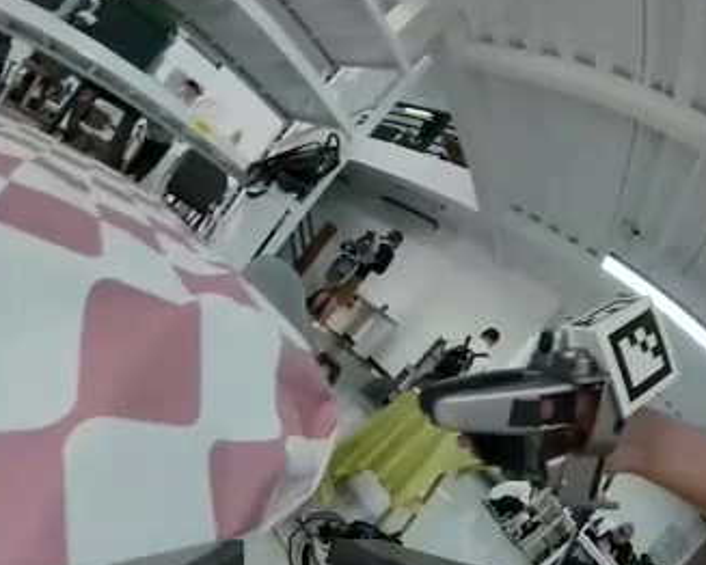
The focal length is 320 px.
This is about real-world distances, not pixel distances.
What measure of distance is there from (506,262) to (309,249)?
2.88m

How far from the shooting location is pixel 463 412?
0.22 meters

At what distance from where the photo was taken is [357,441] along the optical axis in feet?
4.84

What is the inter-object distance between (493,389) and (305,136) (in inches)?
71.49

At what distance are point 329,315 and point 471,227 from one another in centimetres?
253.3

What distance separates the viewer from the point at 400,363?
191.42 inches

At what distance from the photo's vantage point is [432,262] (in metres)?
5.24

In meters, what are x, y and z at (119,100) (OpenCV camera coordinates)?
(-1.192, -1.098, 1.504)

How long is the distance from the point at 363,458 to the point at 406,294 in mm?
3986

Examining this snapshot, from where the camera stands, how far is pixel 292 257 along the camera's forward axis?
5310 mm

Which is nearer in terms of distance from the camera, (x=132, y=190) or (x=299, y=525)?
(x=132, y=190)

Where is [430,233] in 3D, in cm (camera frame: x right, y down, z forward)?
(123.1, -78.7, 541.5)

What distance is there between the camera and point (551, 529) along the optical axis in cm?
351.2

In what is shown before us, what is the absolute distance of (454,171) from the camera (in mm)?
4385

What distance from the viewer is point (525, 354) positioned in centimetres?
466.2

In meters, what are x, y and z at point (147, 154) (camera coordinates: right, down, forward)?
(-2.336, -1.683, 3.500)

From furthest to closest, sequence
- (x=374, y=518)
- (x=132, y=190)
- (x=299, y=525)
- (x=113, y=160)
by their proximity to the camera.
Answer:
(x=113, y=160) > (x=374, y=518) > (x=299, y=525) > (x=132, y=190)

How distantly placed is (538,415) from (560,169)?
332.0cm

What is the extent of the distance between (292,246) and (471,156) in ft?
10.27

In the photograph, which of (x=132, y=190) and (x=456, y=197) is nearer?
(x=132, y=190)

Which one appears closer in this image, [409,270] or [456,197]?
[456,197]

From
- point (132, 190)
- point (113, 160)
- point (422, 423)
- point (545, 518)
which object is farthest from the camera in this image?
point (545, 518)

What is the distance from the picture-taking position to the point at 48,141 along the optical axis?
15.64 inches
